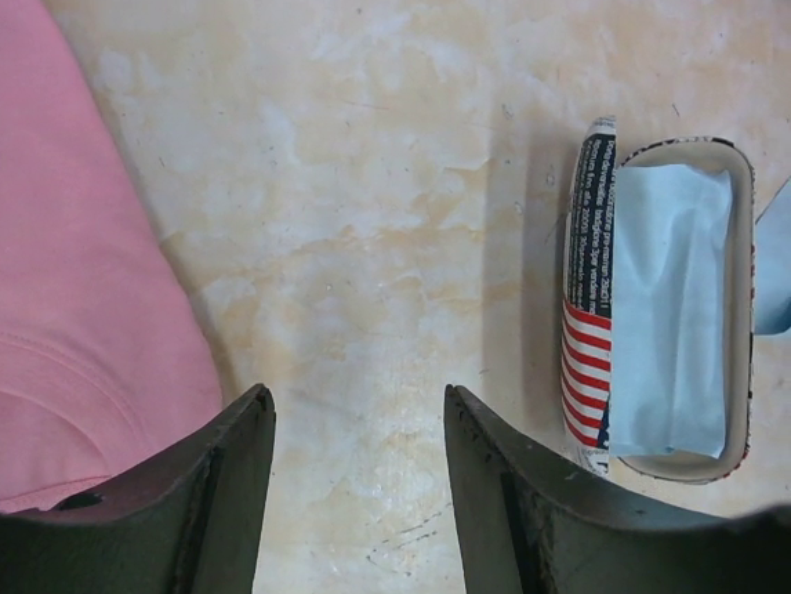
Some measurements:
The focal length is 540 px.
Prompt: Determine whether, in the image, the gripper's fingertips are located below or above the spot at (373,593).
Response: above

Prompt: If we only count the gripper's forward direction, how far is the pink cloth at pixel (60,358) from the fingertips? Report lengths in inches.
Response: 1.2 inches

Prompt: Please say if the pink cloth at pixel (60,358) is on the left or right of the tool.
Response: left

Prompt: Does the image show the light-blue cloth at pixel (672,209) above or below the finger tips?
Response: above

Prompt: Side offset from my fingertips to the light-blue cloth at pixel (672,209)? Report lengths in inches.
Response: 5.7 inches right

